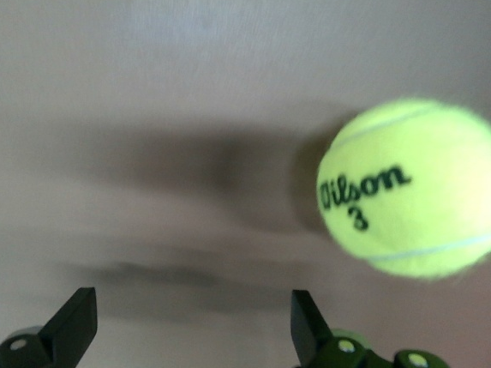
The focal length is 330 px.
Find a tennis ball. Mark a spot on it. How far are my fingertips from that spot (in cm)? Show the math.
Where the fingertips would meet: pixel (197, 298), depth ≈ 16.4 cm
Tennis ball: pixel (404, 173), depth ≈ 10.4 cm
Ahead = object depth − fingertip depth = 10.4 − 16.4 = -6.0 cm
Right of the fingertips ≈ 6.9 cm
Down from the fingertips ≈ -6.1 cm
Straight-line distance = √(ahead² + right² + down²) = √((-6.0)² + 6.9² + (-6.1)²) = 11.0 cm
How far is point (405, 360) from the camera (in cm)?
9.6
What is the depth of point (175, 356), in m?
0.197
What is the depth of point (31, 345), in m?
0.105
